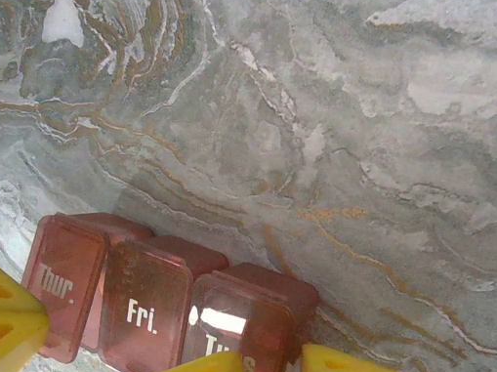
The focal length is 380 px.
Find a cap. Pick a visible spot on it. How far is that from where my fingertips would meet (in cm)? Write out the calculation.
Where the fingertips would meet: pixel (271, 365), depth ≈ 9.3 cm
Cap: pixel (151, 273), depth ≈ 10.2 cm
Forward = object depth - fingertip depth = 10.2 - 9.3 = 0.9 cm
Right of the fingertips ≈ -3.2 cm
Down from the fingertips ≈ -2.1 cm
Total distance = √(forward² + right² + down²) = √(0.9² + (-3.2)² + (-2.1)²) = 3.9 cm
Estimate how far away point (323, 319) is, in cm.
10.7
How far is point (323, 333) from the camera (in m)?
0.107
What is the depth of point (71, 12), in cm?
13.3
